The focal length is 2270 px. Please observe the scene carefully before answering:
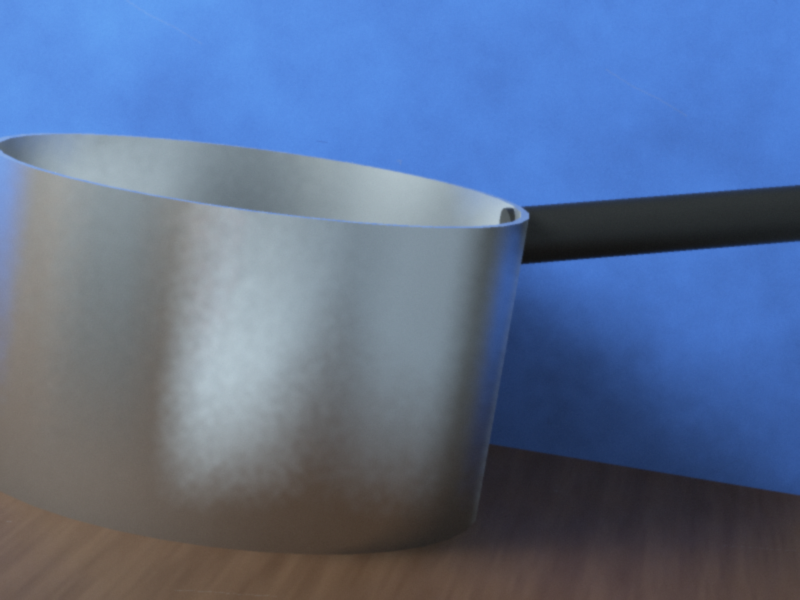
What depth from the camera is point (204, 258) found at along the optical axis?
0.746 metres

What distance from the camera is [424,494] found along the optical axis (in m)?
0.795

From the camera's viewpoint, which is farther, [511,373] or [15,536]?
[511,373]

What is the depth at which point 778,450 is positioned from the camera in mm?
964

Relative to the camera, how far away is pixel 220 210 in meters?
0.743

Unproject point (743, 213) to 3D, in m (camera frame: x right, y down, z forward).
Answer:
(0.132, -0.033, 0.871)

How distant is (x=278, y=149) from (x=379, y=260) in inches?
8.95

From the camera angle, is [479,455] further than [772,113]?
No

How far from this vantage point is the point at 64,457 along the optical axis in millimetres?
773

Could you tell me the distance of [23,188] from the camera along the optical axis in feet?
2.558

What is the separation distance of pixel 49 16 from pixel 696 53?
277mm

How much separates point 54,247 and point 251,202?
7.13 inches

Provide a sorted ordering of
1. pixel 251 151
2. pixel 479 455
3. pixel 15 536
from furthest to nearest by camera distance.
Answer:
pixel 251 151, pixel 479 455, pixel 15 536

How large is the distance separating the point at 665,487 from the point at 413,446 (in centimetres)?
19.4

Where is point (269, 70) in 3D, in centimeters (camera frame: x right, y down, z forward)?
(-5.6, -9.8, 97.0)

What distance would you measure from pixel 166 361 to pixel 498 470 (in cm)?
22.0

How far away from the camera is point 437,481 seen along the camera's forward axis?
0.799 m

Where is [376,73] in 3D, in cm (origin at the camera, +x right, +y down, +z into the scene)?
(-1.0, -9.6, 96.4)

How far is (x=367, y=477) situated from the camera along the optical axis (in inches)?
30.52

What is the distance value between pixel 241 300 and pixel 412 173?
0.234 m

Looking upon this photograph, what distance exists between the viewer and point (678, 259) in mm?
958

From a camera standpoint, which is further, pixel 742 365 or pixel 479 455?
pixel 742 365

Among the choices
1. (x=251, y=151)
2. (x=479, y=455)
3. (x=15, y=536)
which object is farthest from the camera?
(x=251, y=151)
